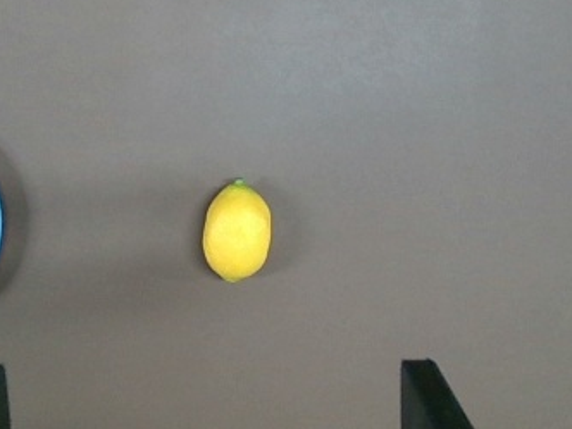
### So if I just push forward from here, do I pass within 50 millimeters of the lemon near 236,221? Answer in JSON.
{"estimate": false}

